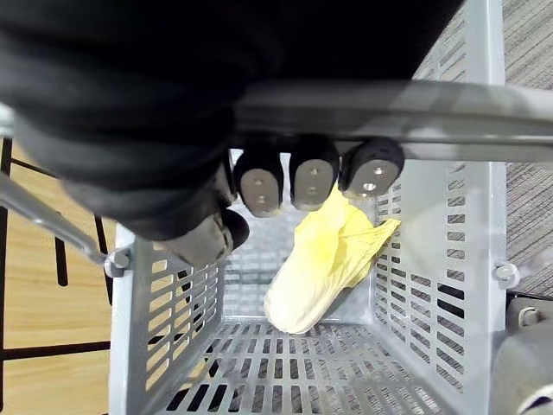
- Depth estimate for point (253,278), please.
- 0.351 m
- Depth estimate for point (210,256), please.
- 0.097 m
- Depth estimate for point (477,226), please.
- 0.163 m
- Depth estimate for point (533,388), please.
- 0.111 m
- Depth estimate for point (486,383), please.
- 0.141 m
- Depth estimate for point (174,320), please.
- 0.226 m
